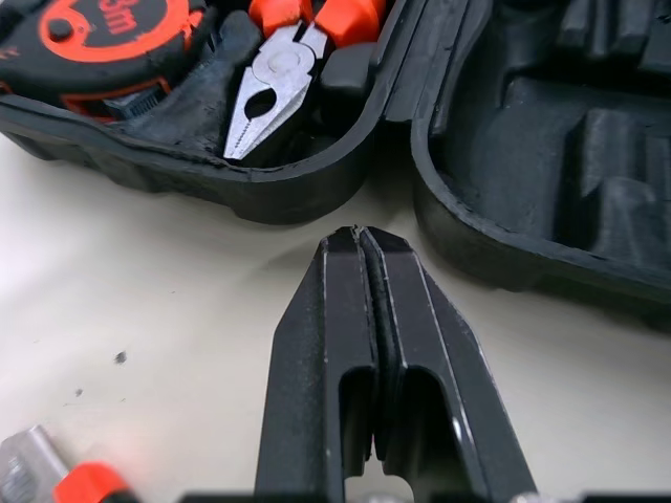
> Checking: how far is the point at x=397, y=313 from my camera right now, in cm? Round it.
6 cm.
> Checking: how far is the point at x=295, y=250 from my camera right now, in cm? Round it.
12 cm.
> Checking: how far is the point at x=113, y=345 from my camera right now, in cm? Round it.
11 cm.
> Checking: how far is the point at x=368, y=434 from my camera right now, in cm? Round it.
6 cm.
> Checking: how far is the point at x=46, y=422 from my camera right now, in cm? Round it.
10 cm.
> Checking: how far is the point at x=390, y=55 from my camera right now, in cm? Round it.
11 cm.
